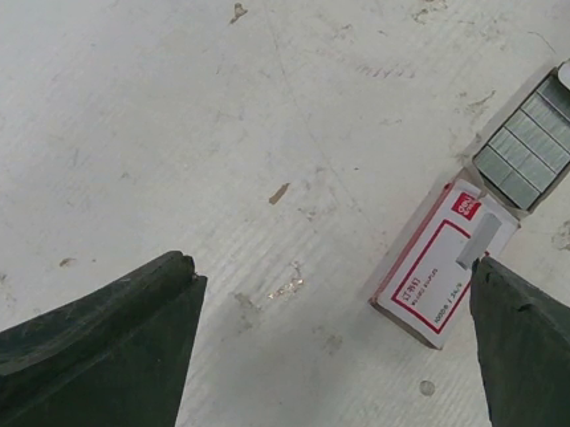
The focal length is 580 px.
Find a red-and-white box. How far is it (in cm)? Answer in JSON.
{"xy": [464, 230], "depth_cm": 24.9}
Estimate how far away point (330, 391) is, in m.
0.25
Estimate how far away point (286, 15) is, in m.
0.28
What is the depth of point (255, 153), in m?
0.27
